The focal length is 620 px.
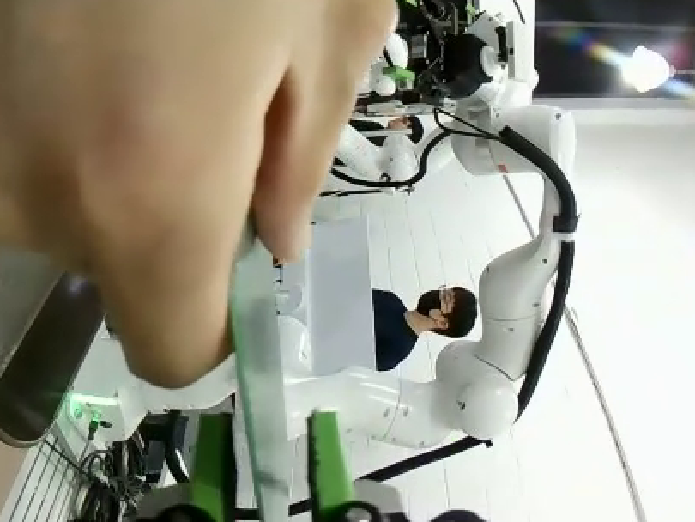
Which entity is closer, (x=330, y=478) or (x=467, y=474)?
(x=330, y=478)

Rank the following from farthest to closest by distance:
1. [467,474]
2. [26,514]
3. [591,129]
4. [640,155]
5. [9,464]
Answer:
1. [591,129]
2. [640,155]
3. [467,474]
4. [26,514]
5. [9,464]

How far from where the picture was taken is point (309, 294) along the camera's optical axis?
7.358 feet

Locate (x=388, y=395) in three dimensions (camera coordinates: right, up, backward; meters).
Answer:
(0.065, -0.205, -0.933)

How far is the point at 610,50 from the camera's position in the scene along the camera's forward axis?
558.1 cm

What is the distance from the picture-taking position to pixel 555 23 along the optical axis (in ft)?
17.960

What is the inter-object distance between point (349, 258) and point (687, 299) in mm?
2722

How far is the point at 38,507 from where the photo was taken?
795 mm

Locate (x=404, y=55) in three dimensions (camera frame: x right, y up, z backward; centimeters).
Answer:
(7.4, 25.1, -73.5)

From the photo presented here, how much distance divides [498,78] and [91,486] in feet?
2.994

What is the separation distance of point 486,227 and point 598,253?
869 mm

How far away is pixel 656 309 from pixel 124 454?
3.644 meters

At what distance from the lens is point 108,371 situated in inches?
35.99

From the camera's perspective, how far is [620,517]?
106.59 inches

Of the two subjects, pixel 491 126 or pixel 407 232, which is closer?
pixel 491 126

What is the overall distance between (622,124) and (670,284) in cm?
230.9

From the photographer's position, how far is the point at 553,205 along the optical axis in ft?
2.704

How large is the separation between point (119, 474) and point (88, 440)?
0.158 meters

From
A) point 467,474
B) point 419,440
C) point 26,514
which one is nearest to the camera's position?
point 26,514

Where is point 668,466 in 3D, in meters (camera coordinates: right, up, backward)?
(1.728, -1.070, -2.871)

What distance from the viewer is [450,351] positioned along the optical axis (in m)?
0.994

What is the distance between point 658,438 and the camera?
3.011 m
